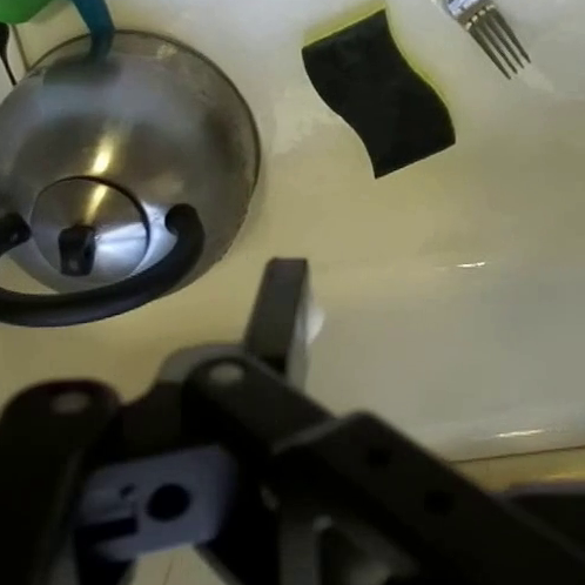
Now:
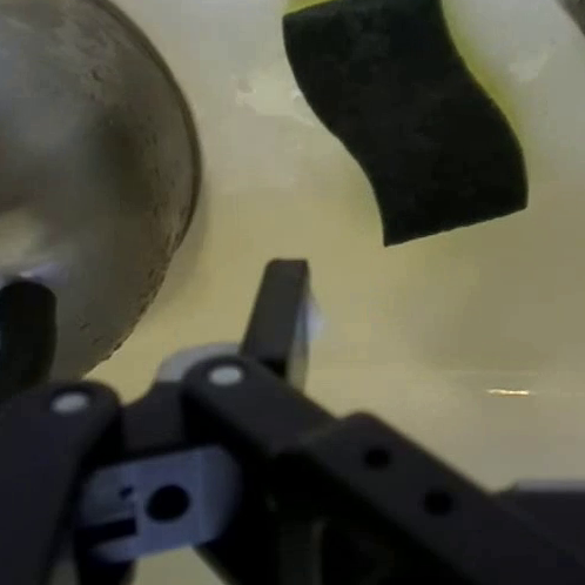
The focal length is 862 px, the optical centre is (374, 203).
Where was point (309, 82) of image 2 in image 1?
[320, 84]
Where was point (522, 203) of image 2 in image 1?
[452, 141]
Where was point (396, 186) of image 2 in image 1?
[377, 140]
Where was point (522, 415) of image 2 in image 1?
[478, 282]
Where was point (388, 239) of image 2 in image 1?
[376, 173]
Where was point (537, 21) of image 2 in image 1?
[445, 33]
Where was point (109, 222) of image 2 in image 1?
[219, 171]
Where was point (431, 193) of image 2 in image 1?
[398, 142]
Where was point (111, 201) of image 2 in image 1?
[218, 160]
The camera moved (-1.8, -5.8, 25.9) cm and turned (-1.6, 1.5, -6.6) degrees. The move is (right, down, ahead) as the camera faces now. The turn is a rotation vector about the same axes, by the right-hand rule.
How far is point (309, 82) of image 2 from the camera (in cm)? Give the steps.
In image 1: (320, 84)
Lens distortion: small
Corrected for the turn = (320, 84) rotated by (1.6, -1.5, 6.6) degrees = (313, 52)
Disparity in y = 52 − 82 = -30 px
Pixels from centre = 52 − 203 = -151 px
Depth = (focal length × move down − pixels from centre × move ahead) ÷ disparity = (862 × (-5.8) − (-151) × 25.9) ÷ (-30) = (-4999.6 − (-3910.9)) ÷ (-30) = -1088.7 ÷ (-30) = 36.3 cm
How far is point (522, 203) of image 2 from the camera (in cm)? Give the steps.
In image 1: (452, 141)
Lens distortion: small
Corrected for the turn = (452, 141) rotated by (1.6, -1.5, 6.6) degrees = (437, 125)
Disparity in x = 437 − 522 = -85 px
Pixels from centre = 437 − 374 = 63 px
Depth = (focal length × move right − pixels from centre × move ahead) ÷ disparity = (862 × (-1.8) − 63 × 25.9) ÷ (-85) = (-1551.6 − 1631.7) ÷ (-85) = -3183.3 ÷ (-85) = 37.5 cm
